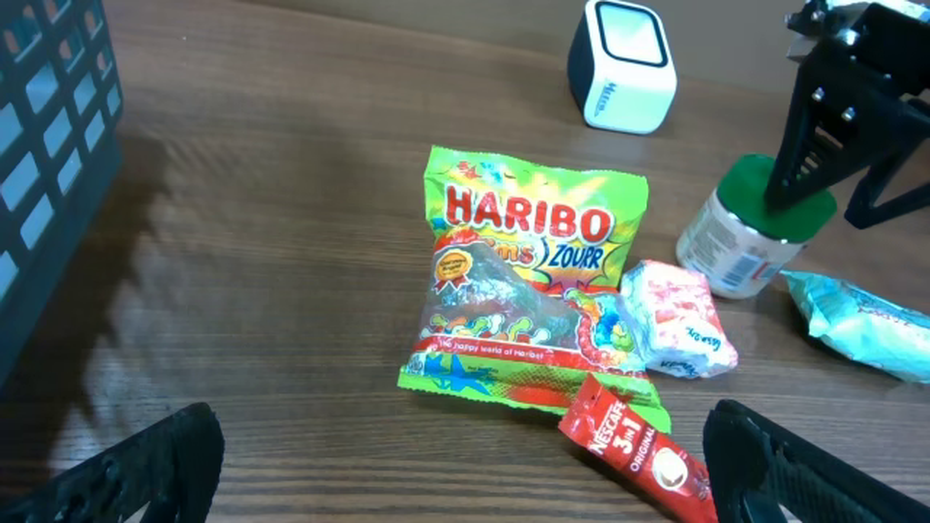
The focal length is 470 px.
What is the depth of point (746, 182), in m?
0.29
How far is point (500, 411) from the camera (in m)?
0.25
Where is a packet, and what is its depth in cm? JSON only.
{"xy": [602, 426], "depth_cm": 22.6}
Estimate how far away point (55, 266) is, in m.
0.23
